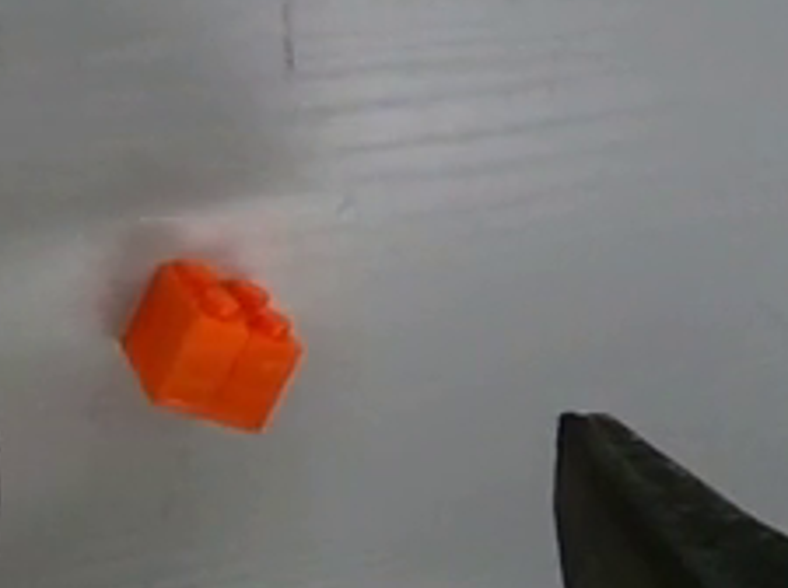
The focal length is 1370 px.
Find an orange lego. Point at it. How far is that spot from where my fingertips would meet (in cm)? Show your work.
Where the fingertips would meet: pixel (263, 442), depth ~ 14.9 cm
Orange lego: pixel (211, 344), depth ~ 16.7 cm
Forward = object depth - fingertip depth = 16.7 - 14.9 = 1.8 cm
Right of the fingertips ~ -0.7 cm
Down from the fingertips ~ -1.0 cm
Distance = sqrt(forward**2 + right**2 + down**2) = sqrt(1.8**2 + (-0.7)**2 + (-1.0)**2) = 2.2 cm
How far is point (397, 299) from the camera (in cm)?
19.1
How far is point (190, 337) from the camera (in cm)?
16.6
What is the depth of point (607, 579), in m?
0.122
